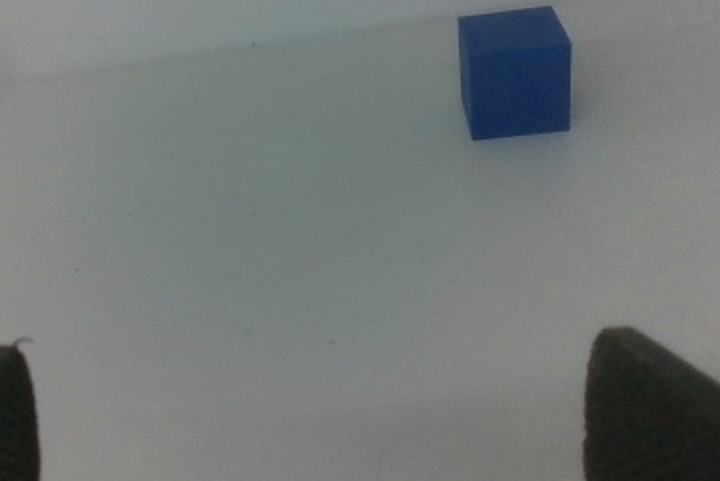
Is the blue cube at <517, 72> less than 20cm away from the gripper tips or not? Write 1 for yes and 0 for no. 0
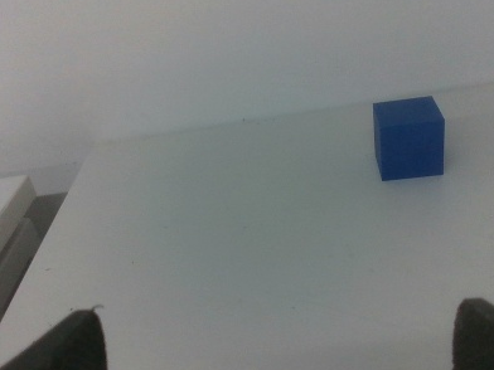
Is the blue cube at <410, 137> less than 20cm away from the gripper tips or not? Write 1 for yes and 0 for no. 0
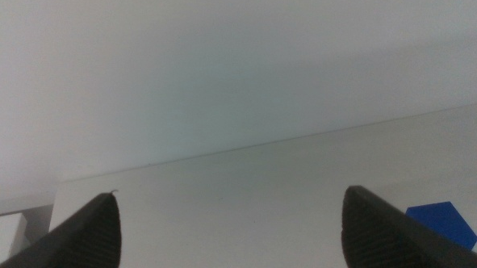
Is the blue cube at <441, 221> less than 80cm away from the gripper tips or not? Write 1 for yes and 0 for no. 1
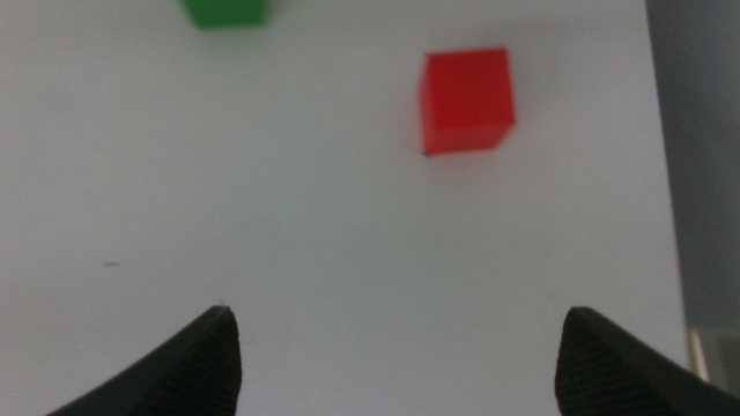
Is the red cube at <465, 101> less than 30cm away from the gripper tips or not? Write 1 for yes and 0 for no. 1
